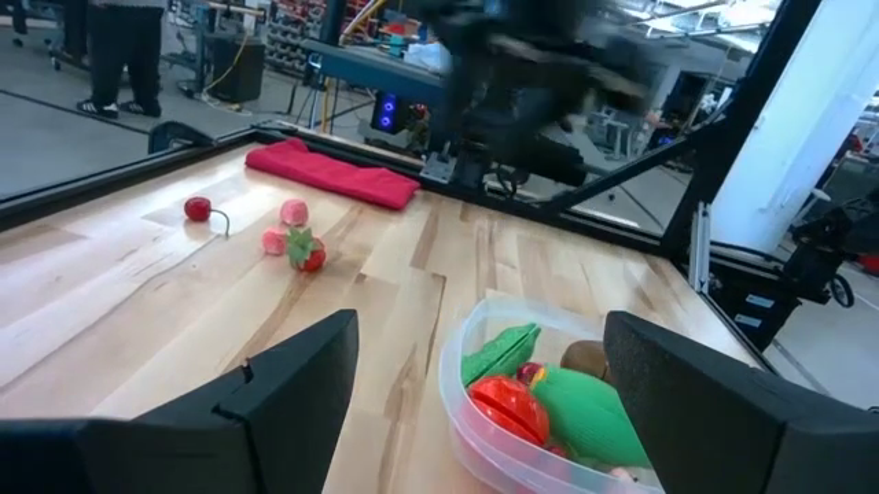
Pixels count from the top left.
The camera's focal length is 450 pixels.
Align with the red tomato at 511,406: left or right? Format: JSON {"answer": "right"}
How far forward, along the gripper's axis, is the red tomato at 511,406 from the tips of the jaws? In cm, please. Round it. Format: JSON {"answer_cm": 12}
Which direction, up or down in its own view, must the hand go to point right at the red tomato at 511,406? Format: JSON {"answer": "down"}
